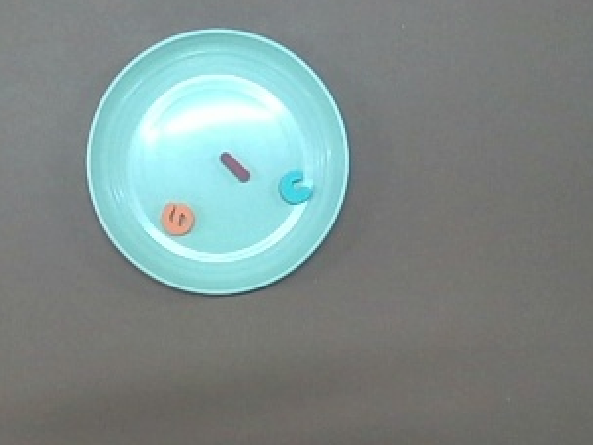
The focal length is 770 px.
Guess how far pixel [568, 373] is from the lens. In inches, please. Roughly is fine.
About 25 in.

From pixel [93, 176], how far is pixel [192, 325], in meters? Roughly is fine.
About 0.14 m.

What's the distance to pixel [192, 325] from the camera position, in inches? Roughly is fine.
About 24 in.

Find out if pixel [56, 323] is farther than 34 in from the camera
No.

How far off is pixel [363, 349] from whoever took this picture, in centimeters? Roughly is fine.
About 62 cm.

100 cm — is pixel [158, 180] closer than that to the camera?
Yes.

